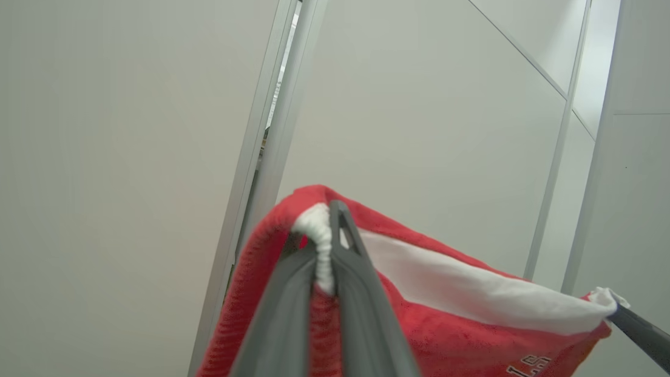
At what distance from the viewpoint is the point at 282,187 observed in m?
0.47

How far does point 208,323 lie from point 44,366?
0.621 feet

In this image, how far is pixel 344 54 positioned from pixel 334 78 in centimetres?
4.6

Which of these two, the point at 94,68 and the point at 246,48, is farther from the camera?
the point at 246,48

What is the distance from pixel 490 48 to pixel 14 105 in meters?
0.86

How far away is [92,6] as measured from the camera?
0.31 meters

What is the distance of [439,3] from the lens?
0.60m

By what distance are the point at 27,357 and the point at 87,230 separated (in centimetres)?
15.9

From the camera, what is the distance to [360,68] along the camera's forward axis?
0.52 m

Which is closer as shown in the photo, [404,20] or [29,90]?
[29,90]

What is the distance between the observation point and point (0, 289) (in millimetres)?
297

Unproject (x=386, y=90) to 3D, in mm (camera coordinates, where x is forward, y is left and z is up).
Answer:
(558, -96, 183)

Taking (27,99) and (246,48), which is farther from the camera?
(246,48)

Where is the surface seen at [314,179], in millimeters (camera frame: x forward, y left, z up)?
(500, 34, 15)

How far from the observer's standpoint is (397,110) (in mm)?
578

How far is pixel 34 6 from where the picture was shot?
0.932 ft

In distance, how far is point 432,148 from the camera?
65.0 cm

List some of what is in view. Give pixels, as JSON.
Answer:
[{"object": "red garment", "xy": [458, 345]}]
